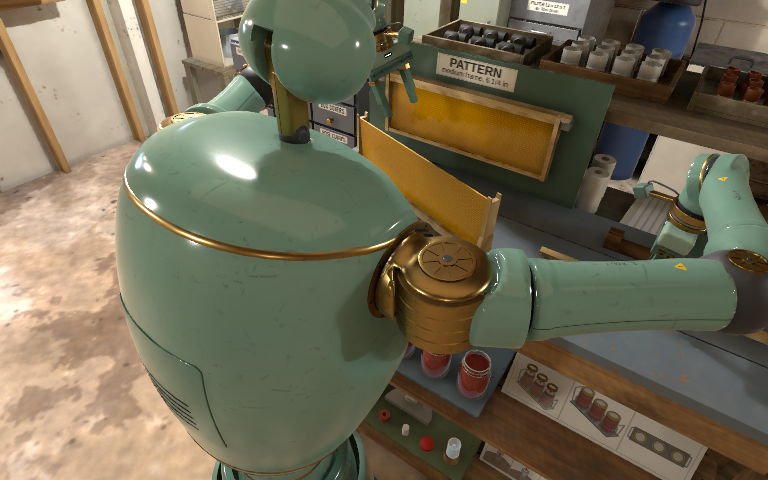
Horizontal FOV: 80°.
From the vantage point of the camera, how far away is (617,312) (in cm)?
46.1

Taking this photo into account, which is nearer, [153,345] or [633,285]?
[633,285]

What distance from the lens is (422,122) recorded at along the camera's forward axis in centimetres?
119.5

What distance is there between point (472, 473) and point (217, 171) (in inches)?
49.42

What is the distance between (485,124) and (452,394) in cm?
66.6

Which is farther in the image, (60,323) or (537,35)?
(60,323)

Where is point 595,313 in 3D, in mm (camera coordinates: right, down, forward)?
(212, 74, 459)

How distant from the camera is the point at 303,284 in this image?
436 millimetres

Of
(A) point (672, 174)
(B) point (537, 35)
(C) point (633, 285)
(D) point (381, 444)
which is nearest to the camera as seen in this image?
(C) point (633, 285)

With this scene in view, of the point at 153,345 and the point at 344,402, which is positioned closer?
the point at 153,345

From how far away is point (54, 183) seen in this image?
2.70 meters

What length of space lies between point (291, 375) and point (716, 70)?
3.948 feet

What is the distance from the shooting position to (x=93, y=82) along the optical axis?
2.80 m

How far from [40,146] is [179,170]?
291.1 cm

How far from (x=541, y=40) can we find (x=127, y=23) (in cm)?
249.2

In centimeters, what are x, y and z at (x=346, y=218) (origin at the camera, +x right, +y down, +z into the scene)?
(-3.7, -2.1, 45.1)

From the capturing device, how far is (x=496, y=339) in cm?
46.1

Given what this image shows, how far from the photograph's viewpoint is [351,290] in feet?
1.51

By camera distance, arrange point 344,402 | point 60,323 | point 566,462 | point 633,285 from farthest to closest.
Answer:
point 60,323, point 566,462, point 344,402, point 633,285

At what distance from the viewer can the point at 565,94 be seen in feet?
3.20

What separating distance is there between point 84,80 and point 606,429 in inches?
125.48

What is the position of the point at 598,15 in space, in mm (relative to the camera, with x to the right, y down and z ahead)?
(1103, -1155, 2359)

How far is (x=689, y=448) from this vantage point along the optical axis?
974 mm
